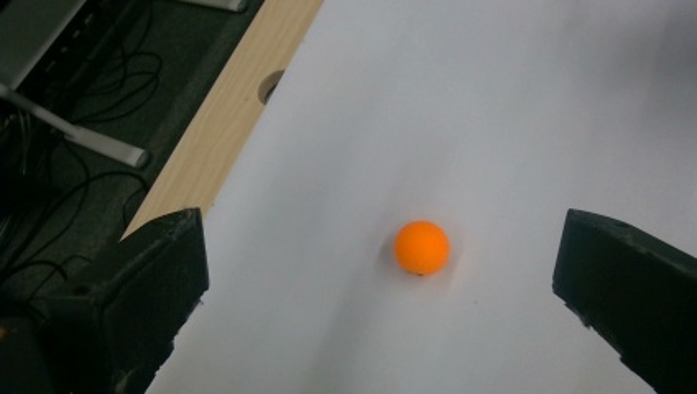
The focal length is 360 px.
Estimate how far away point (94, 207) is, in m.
1.260
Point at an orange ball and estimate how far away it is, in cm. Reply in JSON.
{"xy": [421, 247], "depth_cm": 24.8}
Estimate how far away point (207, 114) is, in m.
0.412
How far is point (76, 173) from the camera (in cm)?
133.9
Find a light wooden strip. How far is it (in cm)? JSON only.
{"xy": [189, 181], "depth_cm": 38.4}
